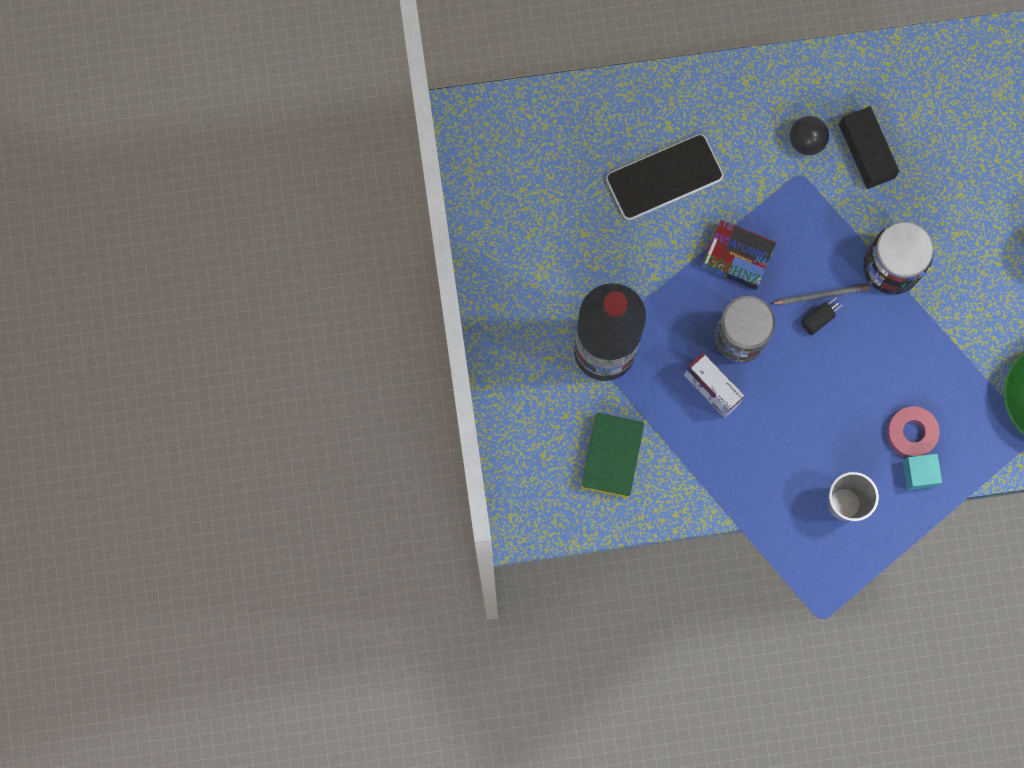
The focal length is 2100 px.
Input: Which sits in front relative to the camera, the charger @ (819, 317) or the point at (229, 339)?
Output: The charger @ (819, 317).
Input: Estimate depth: the can @ (744, 329).
Output: 2.88m.
Input: Is the cup @ (852, 497) nearer the camera than the point at (611, 562), or is it the reverse?
Output: The cup @ (852, 497).
Input: Depth to the box @ (868, 147), please.
Output: 3.00m.
